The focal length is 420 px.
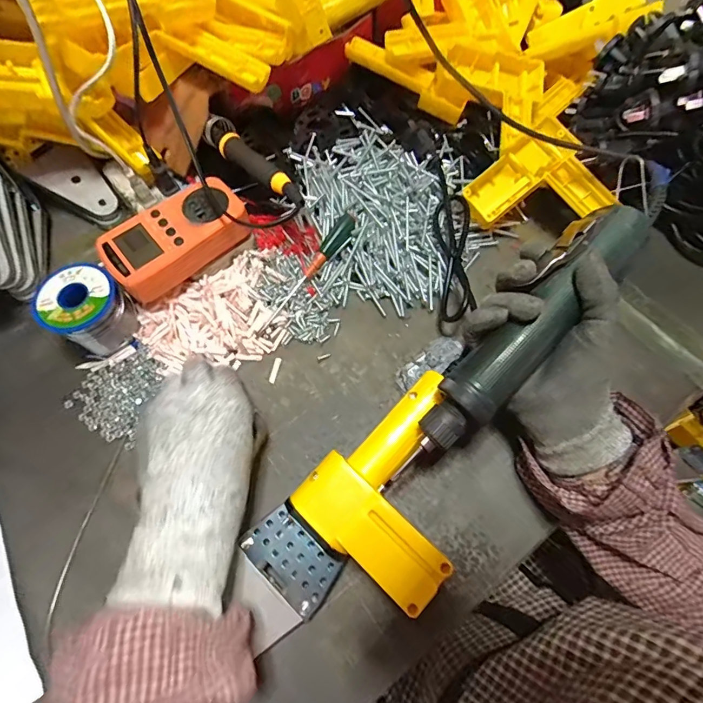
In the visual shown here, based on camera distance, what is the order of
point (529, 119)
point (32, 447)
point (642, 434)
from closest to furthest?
point (642, 434)
point (32, 447)
point (529, 119)

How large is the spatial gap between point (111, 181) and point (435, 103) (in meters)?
0.359

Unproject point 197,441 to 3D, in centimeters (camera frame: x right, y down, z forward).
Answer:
(-10.0, 5.9, 27.3)

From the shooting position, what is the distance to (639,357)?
38.5cm

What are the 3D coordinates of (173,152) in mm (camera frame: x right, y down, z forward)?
(-182, -203, 428)

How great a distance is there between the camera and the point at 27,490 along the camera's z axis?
0.342 meters

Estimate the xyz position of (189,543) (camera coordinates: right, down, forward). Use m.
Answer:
(-0.094, 0.112, 0.245)

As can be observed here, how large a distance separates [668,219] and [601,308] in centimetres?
25.4

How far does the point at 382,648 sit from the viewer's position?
29.9cm

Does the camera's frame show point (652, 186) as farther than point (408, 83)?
No

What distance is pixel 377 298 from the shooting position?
414 mm

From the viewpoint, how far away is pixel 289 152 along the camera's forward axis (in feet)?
1.467

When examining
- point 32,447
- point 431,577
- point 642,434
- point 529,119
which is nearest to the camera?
point 431,577

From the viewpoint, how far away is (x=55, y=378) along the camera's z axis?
38.5cm

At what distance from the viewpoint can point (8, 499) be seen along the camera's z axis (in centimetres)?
33.7

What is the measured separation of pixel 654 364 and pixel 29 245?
60.8cm

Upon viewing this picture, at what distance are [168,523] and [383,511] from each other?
136 millimetres

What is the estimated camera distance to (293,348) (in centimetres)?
39.5

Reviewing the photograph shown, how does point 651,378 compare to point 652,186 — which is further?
point 651,378

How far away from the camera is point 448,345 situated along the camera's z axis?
1.295ft

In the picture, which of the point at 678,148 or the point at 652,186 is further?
the point at 678,148

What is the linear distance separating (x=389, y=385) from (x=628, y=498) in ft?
0.632

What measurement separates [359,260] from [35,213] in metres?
0.340
